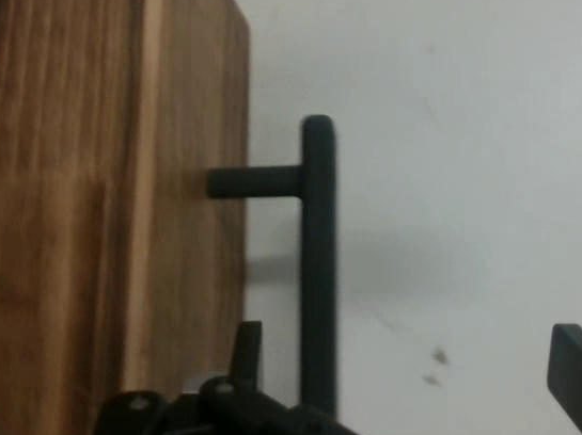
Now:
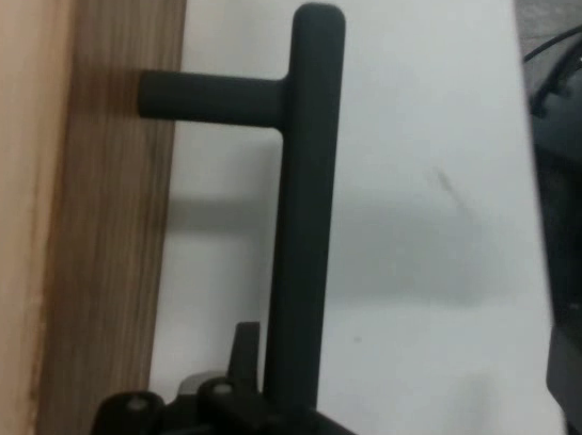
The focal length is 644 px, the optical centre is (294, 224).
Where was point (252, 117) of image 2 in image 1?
moved
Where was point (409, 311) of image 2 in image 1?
out of view
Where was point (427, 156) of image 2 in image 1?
out of view
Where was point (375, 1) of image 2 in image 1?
out of view
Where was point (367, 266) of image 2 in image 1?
out of view
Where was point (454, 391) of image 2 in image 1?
out of view
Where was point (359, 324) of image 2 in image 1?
out of view
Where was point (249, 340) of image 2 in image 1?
on the gripper
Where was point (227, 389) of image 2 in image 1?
on the gripper
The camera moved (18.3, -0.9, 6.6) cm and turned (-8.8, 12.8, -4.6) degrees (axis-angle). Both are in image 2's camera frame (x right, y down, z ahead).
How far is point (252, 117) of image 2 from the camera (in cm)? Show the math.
Same point in image 1: it moved, so can't triangulate
Depth by eye ≈ 15.4 cm
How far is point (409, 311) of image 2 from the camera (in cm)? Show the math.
Same point in image 1: out of view, so can't triangulate
Depth by eye ≈ 25.1 cm
